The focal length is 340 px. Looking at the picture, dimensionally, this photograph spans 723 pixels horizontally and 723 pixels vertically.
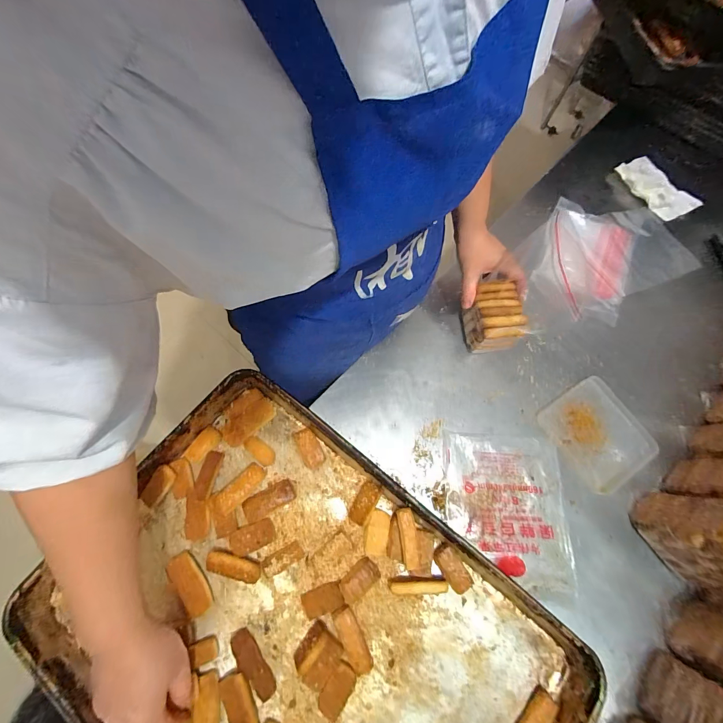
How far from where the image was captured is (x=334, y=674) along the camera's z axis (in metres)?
0.416

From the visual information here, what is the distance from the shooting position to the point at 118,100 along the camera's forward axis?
130mm

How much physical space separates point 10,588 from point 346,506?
1983 mm

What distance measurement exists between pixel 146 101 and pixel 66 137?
0.032 meters

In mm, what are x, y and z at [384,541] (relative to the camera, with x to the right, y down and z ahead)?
(32, 244, 463)

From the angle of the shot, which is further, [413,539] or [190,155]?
[413,539]

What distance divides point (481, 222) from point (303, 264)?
0.385m

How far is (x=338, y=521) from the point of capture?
475mm

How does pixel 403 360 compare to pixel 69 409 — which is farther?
pixel 403 360

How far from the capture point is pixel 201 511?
45.7 centimetres

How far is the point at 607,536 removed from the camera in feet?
1.634

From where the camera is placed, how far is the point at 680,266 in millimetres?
643

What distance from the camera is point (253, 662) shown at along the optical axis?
0.409 metres

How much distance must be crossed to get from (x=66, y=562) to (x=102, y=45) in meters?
0.356

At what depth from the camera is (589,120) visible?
758 millimetres

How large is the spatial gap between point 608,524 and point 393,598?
1.103ft

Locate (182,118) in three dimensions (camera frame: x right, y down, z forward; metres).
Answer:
(-0.074, -0.101, 0.142)

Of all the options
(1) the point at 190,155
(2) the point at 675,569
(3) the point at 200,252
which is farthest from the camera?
(2) the point at 675,569

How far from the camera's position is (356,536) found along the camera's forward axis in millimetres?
471

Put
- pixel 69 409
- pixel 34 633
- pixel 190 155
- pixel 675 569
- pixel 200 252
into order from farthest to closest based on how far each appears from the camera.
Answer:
pixel 675 569 > pixel 34 633 > pixel 69 409 > pixel 200 252 > pixel 190 155

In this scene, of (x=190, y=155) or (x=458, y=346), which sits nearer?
(x=190, y=155)

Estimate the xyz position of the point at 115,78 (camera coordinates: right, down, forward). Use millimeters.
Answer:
(-91, -105, 127)

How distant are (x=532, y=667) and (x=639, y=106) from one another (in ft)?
3.519
